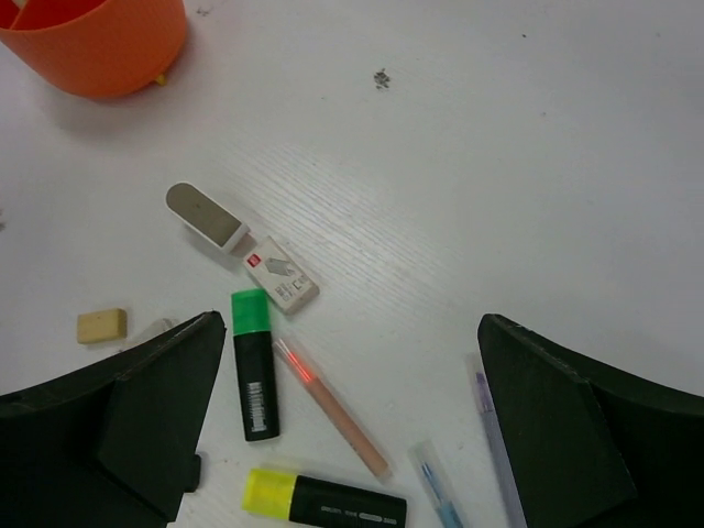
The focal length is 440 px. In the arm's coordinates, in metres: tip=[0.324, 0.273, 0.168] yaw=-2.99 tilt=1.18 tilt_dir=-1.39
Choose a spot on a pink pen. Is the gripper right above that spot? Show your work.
Pink pen: at (330, 409)
Spot straight below the gripper: (368, 366)
Error right in the image ≈ -0.026 m
Error up in the image ≈ -0.029 m
Image right, in the arm's axes = (cos(yaw), sin(yaw)) = (cos(-2.99), sin(-2.99)) = (-0.989, -0.151)
Image up, in the arm's axes = (-sin(yaw), cos(yaw)) = (0.151, -0.989)
Move = error right × image right + error up × image up = -0.026 × (-0.989, -0.151) + (-0.029) × (0.151, -0.989) = (0.021, 0.033) m
Goal = tip + move = (0.324, 0.273) + (0.021, 0.033) = (0.345, 0.306) m
Length of the move = √(0.021² + 0.033²) = 0.039 m
Lined up (within 0.02 m)? 0.039 ≥ 0.02, so no
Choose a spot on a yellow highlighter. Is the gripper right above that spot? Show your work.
Yellow highlighter: at (325, 499)
Spot straight below the gripper: (368, 366)
Error right in the image ≈ -0.028 m
Error up in the image ≈ -0.084 m
Image right, in the arm's axes = (cos(yaw), sin(yaw)) = (cos(-2.99), sin(-2.99)) = (-0.989, -0.151)
Image up, in the arm's axes = (-sin(yaw), cos(yaw)) = (0.151, -0.989)
Move = error right × image right + error up × image up = -0.028 × (-0.989, -0.151) + (-0.084) × (0.151, -0.989) = (0.015, 0.087) m
Goal = tip + move = (0.324, 0.273) + (0.015, 0.087) = (0.339, 0.360) m
Length of the move = √(0.015² + 0.087²) = 0.088 m
Lined up (within 0.02 m)? 0.088 ≥ 0.02, so no
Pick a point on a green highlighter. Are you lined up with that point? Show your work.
Green highlighter: at (253, 380)
Spot straight below the gripper: (368, 366)
Error right in the image ≈ -0.078 m
Error up in the image ≈ -0.010 m
Image right, in the arm's axes = (cos(yaw), sin(yaw)) = (cos(-2.99), sin(-2.99)) = (-0.989, -0.151)
Image up, in the arm's axes = (-sin(yaw), cos(yaw)) = (0.151, -0.989)
Move = error right × image right + error up × image up = -0.078 × (-0.989, -0.151) + (-0.010) × (0.151, -0.989) = (0.076, 0.022) m
Goal = tip + move = (0.324, 0.273) + (0.076, 0.022) = (0.400, 0.295) m
Length of the move = √(0.076² + 0.022²) = 0.079 m
Lined up (within 0.02 m)? 0.079 ≥ 0.02, so no
